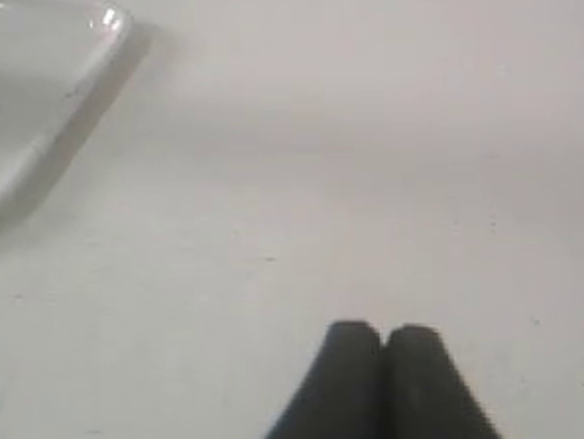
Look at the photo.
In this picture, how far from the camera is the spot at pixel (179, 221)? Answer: 39.8 centimetres
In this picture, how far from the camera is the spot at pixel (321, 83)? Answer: 48.4 centimetres
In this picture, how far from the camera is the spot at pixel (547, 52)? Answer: 51.6 centimetres
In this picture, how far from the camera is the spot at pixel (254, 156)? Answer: 43.4 centimetres
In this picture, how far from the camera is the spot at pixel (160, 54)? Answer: 50.3 centimetres
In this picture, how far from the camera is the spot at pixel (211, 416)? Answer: 32.2 centimetres
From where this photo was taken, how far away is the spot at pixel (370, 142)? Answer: 44.4 centimetres
